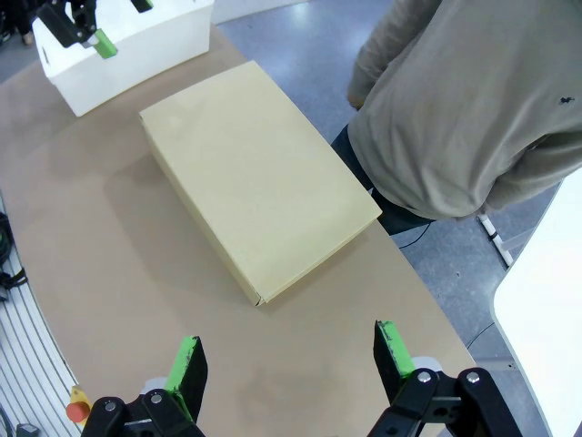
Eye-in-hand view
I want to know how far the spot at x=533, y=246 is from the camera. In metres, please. 0.658
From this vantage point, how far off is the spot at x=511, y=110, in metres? 0.412
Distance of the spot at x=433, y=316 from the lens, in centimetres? 55.8
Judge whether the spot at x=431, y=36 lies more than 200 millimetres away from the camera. Yes
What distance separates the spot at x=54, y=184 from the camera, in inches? 20.4
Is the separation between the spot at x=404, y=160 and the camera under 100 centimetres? Yes
